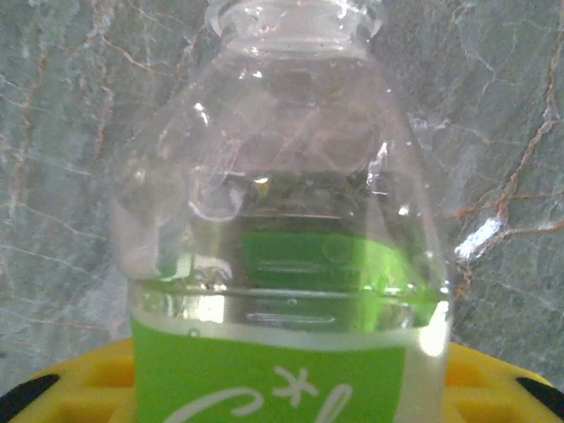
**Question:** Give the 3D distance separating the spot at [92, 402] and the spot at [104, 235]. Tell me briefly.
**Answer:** The distance from the spot at [92, 402] to the spot at [104, 235] is 67 millimeters.

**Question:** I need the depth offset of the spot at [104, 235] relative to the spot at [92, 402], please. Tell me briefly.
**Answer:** With the spot at [92, 402] set to zero depth, the spot at [104, 235] sits at 57 millimeters.

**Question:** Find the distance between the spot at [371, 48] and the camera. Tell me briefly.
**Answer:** Seen from the camera, the spot at [371, 48] lies at a depth of 94 millimeters.

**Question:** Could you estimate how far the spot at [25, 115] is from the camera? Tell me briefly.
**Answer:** From the viewpoint of this photo, the spot at [25, 115] is 110 millimeters away.

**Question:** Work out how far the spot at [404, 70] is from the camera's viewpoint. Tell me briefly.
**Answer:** The distance between the lens and the spot at [404, 70] is 94 millimeters.

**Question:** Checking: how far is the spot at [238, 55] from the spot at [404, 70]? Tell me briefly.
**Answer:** The straight-line distance between the spot at [238, 55] and the spot at [404, 70] is 47 millimeters.

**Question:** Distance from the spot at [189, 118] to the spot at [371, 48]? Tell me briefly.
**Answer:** Taking depth into account, the spot at [371, 48] and the spot at [189, 118] are 56 millimeters apart.

